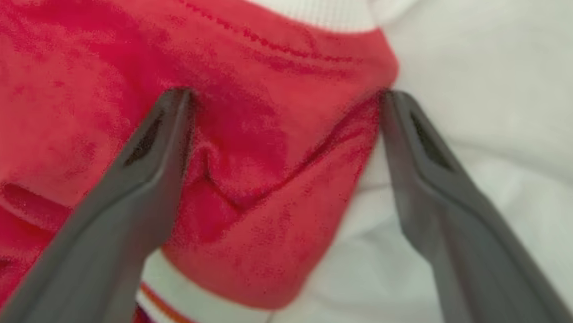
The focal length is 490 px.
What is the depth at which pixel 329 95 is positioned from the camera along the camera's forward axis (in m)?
0.09

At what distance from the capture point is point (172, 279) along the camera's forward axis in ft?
0.31

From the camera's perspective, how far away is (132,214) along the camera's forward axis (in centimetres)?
7.4

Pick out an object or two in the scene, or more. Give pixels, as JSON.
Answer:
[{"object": "garment", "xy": [78, 35]}]

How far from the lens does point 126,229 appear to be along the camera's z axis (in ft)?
0.24

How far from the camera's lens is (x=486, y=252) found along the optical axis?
0.236ft

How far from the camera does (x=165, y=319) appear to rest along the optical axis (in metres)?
0.09

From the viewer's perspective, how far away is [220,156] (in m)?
0.10

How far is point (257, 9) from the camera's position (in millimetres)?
88
